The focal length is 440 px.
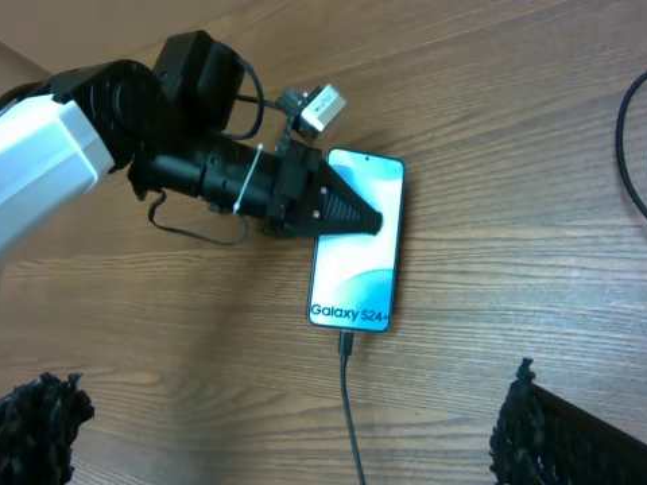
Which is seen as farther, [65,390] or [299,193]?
[299,193]

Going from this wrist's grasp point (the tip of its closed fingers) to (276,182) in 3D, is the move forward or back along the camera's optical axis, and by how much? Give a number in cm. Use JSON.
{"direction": "forward", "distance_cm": 24.9}

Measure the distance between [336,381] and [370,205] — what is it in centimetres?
17.8

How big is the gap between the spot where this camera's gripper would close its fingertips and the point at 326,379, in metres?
0.359

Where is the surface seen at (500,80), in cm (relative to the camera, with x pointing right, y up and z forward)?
(17.1, 15.8, 43.5)

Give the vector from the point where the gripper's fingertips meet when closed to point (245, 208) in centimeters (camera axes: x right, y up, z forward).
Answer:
(-5.7, 6.2, 26.0)

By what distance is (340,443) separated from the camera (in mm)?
416

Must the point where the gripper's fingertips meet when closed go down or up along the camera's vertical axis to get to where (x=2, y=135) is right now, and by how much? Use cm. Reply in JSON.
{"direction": "up", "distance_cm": 9.5}

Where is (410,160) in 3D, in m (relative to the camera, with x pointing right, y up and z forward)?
(0.088, 0.084, 0.457)

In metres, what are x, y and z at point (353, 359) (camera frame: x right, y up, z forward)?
(0.029, -0.114, 0.431)

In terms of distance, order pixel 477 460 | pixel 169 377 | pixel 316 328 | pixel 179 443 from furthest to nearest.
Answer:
pixel 169 377 > pixel 179 443 > pixel 316 328 > pixel 477 460

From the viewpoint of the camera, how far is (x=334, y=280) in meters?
0.394

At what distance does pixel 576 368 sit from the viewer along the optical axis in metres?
0.350

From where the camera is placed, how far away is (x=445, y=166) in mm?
439

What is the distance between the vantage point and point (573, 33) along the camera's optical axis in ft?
1.361

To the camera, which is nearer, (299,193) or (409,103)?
(299,193)

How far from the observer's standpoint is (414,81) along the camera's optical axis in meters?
0.478

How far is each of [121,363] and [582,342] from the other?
53.2 cm

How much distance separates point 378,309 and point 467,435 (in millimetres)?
125

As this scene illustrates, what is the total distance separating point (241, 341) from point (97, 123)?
0.302 m

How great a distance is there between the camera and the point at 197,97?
0.339m

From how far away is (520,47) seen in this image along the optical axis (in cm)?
43.4

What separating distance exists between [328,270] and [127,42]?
0.611 meters

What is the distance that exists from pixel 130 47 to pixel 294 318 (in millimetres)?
598

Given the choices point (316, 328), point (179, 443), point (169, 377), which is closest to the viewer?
point (316, 328)

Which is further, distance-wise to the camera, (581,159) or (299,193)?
(581,159)

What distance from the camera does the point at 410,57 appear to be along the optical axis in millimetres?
489
